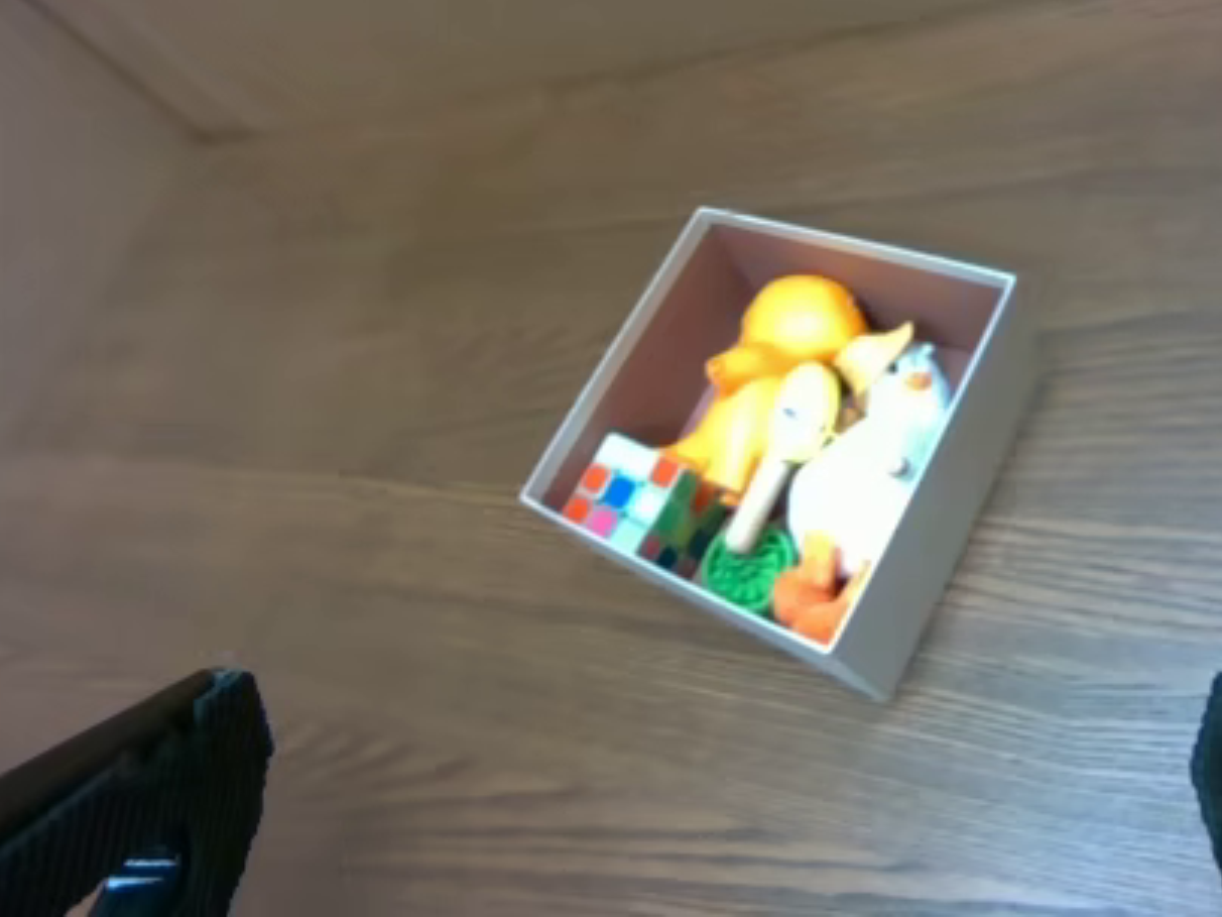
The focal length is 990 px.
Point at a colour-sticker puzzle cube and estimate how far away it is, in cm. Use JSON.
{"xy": [642, 503], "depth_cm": 50.9}
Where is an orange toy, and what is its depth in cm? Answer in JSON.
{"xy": [809, 603], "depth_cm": 46.3}
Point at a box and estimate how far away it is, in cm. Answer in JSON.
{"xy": [648, 391], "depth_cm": 55.4}
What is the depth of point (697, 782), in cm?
48.5
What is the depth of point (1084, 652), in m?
0.443
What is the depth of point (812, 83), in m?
0.714
